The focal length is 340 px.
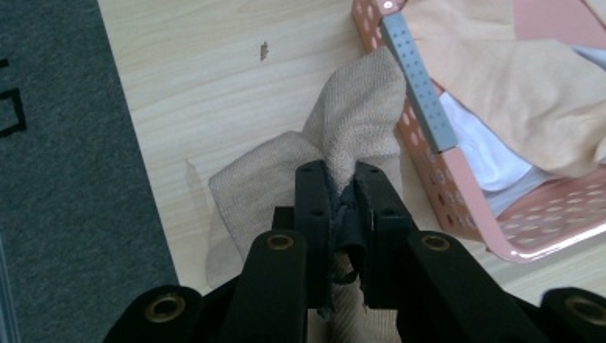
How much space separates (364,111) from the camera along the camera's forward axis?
0.12 meters

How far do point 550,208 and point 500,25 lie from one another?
0.15m

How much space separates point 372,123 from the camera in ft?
0.41

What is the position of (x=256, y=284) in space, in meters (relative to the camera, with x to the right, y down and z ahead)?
(-0.008, 0.020, 0.060)

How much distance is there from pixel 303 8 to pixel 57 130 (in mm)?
903

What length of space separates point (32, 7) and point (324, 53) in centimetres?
109.1

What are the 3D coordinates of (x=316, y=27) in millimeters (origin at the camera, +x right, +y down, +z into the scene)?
(11, -114, 268)

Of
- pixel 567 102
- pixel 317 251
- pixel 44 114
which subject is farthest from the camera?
pixel 44 114

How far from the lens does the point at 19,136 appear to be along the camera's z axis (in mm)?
896

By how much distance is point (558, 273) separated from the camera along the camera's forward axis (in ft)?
0.80

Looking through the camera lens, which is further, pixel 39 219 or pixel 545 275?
pixel 39 219

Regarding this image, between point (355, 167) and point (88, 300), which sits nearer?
point (355, 167)

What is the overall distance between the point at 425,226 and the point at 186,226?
0.17 metres

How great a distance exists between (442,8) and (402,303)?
254mm

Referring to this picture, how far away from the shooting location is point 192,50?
0.868ft

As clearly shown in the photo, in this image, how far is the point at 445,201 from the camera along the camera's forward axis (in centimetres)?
22.1

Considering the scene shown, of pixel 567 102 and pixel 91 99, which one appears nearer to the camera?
pixel 567 102

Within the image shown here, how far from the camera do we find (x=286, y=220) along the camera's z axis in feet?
0.30

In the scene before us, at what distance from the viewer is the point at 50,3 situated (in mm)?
949

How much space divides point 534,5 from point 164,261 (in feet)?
2.84

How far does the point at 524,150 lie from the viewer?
0.24m

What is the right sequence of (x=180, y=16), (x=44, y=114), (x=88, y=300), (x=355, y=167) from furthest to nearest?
(x=44, y=114), (x=88, y=300), (x=180, y=16), (x=355, y=167)

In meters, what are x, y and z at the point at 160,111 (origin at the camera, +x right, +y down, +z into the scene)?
(-0.108, -0.045, 0.257)
